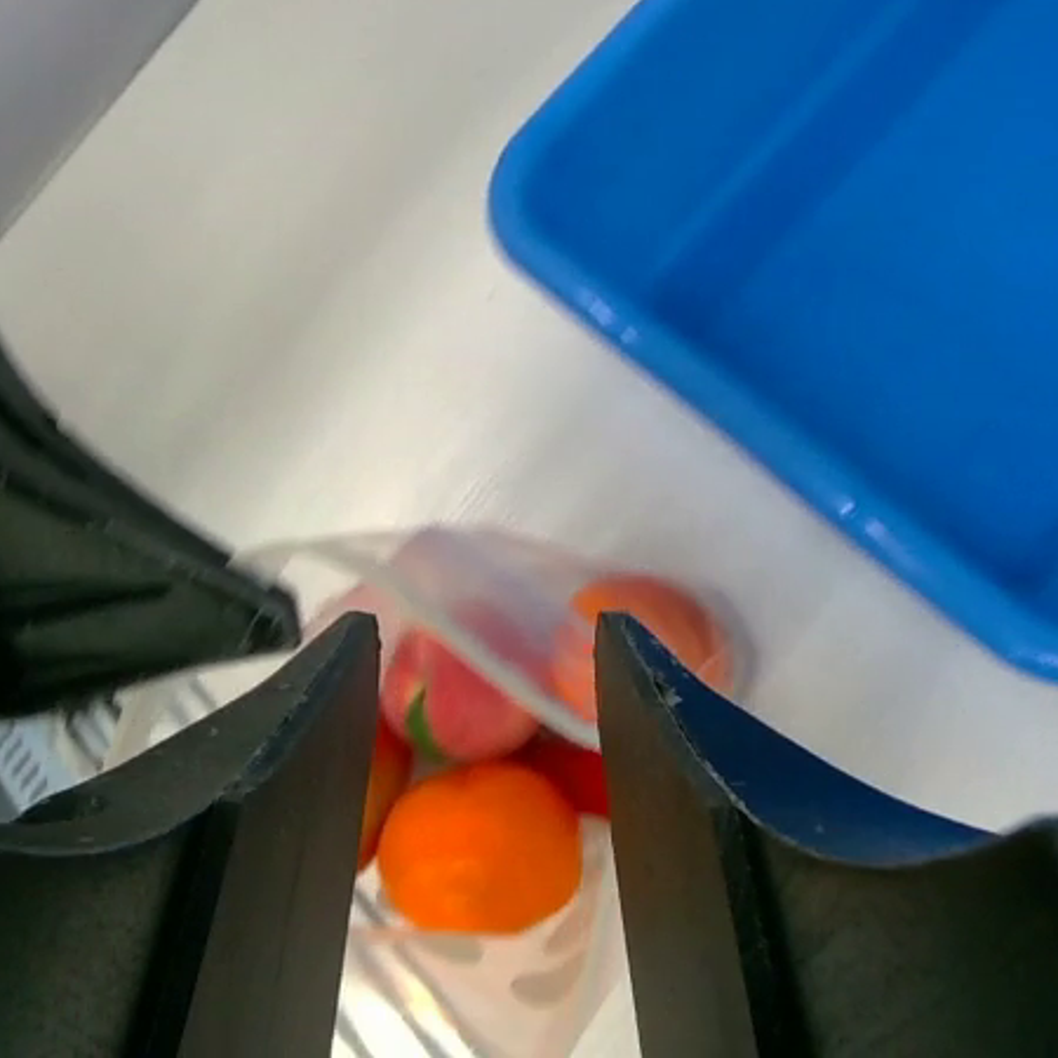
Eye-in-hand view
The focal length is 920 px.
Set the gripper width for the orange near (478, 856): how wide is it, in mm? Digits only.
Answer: 83
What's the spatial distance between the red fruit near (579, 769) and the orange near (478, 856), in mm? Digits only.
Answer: 57
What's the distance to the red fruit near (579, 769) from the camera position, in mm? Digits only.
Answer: 392
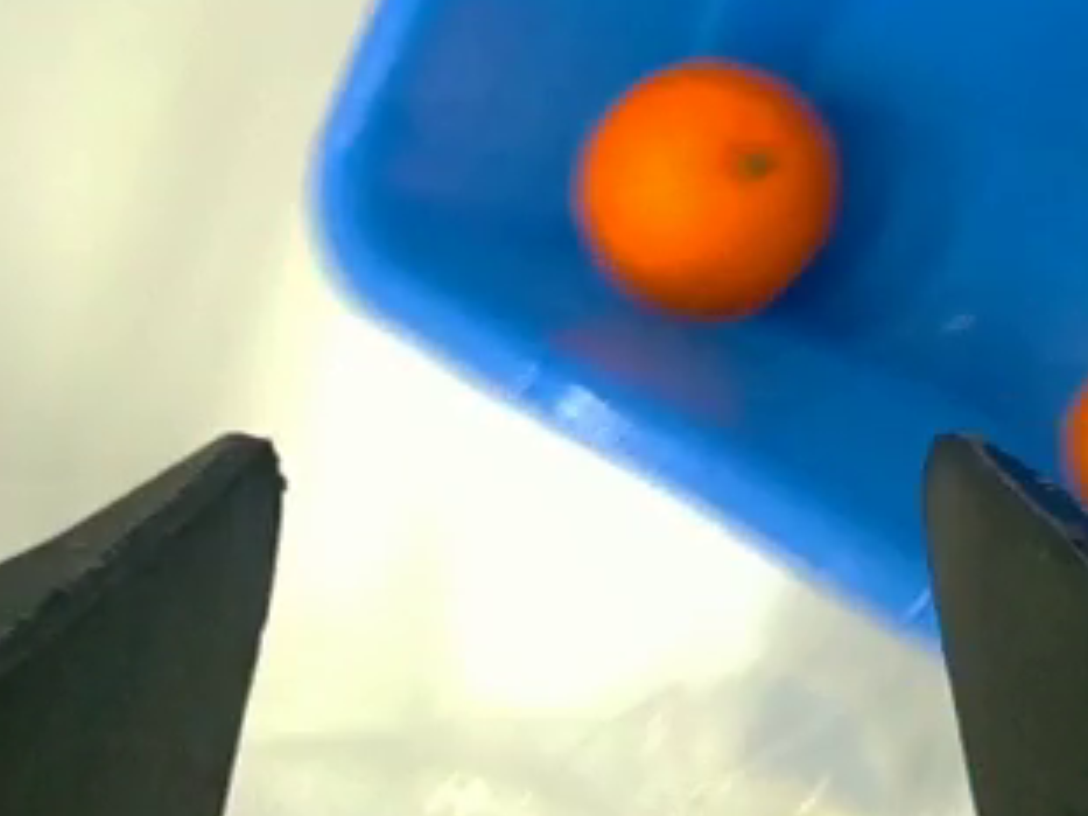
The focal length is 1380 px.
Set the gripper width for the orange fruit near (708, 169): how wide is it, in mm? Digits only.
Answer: 75
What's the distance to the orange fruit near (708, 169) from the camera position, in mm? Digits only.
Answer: 385
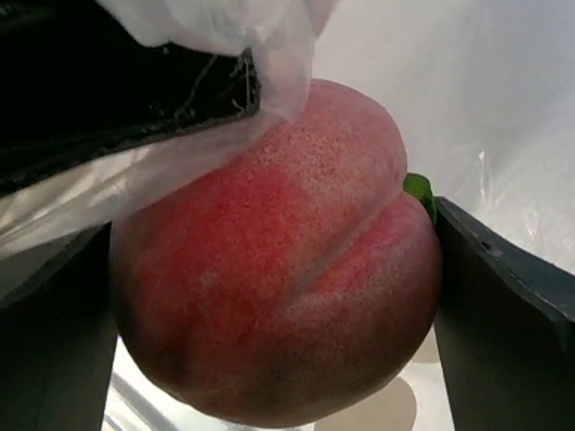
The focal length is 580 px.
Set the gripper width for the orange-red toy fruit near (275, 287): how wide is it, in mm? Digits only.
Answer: 60
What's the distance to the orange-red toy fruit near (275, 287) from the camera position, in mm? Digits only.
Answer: 96
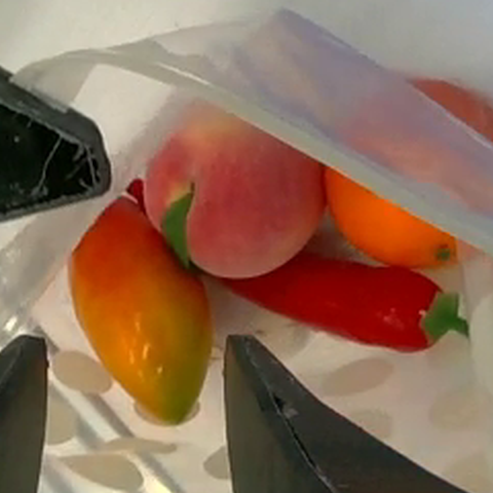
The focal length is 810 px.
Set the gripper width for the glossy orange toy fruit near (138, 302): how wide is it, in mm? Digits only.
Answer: 53
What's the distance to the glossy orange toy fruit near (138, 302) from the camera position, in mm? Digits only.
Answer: 333
